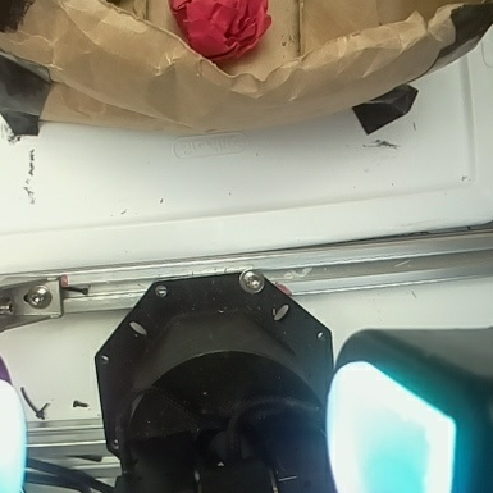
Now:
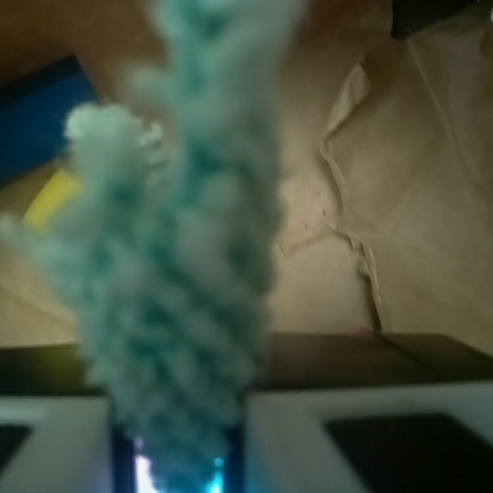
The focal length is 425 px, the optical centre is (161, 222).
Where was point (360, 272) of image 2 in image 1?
[297, 30]
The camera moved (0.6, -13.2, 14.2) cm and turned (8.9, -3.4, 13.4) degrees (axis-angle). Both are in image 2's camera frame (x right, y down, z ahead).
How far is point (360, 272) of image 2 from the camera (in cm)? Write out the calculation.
In image 1: (297, 30)
Lens distortion: small
Without the rotation = (297, 30) rotated by (-8.9, 3.4, -13.4) degrees = (277, 74)
Disparity in y = 74 − 272 = -198 px
Pixels from centre = 74 − 222 = -148 px
Depth = (focal length × move down − pixels from centre × move ahead) / disparity = (425 × (-13.2) − (-148) × 14.2) / (-198) = (-5610 − (-2101.6)) / (-198) = -3508.4 / (-198) = 17.7 cm
